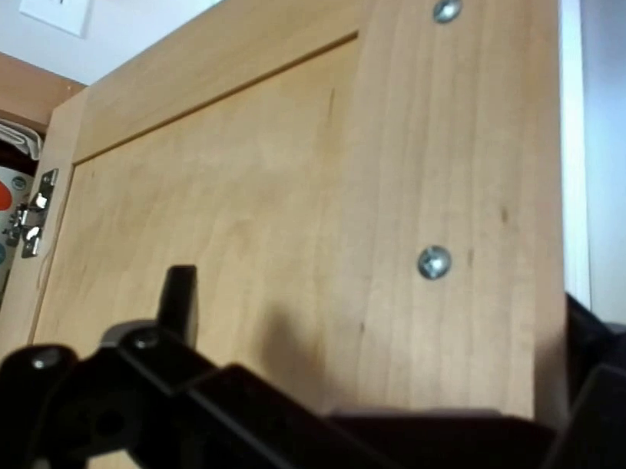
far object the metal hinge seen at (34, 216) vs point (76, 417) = The metal hinge seen at (34, 216).
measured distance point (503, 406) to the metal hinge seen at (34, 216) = 31.9 centimeters.
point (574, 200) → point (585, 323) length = 145.1 centimeters.
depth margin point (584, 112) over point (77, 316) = 129.9 centimeters.
